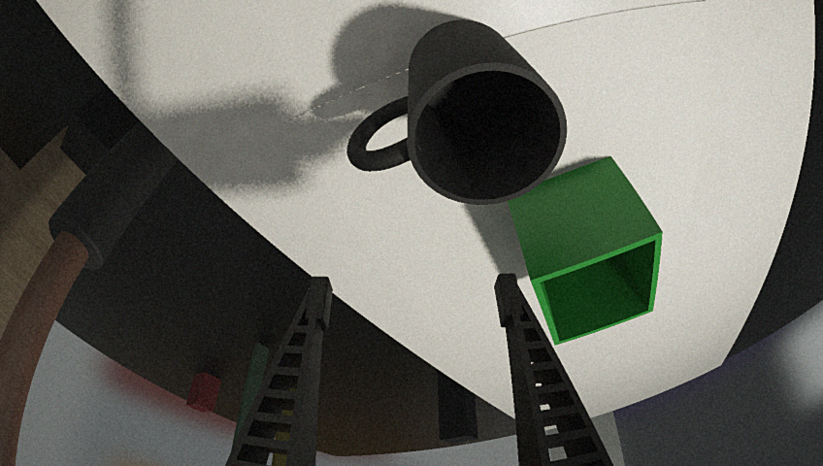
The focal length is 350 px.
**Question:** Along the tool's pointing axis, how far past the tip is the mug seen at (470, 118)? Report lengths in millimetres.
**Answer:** 122mm or so.

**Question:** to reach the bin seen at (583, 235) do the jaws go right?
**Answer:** Yes

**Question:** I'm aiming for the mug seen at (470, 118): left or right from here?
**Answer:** I'd say right.

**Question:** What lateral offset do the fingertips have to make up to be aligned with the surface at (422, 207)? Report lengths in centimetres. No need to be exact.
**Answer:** Just about 1cm right.

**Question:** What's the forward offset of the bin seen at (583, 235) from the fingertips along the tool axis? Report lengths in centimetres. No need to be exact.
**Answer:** Looks like 6cm.

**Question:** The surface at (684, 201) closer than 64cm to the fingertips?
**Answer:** Yes

